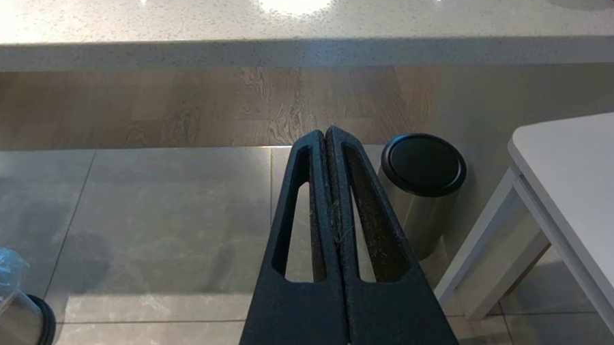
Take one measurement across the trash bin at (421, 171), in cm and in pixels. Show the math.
True size ≈ 24.3 cm
Edges: (405, 135), (446, 224)
Size in pixels = √((446 − 405)² + (224 − 135)²) = 98 px
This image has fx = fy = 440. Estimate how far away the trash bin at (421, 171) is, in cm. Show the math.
Distance = focal length × true size / size in pixels = 440 × 24.3 / 98 = 109.1 cm
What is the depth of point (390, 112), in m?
1.545
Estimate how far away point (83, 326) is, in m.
1.072
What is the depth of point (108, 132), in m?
1.478
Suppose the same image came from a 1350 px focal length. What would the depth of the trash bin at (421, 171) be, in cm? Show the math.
Distance = focal length × true size / size in pixels = 1350 × 24.3 / 98 = 334.7 cm
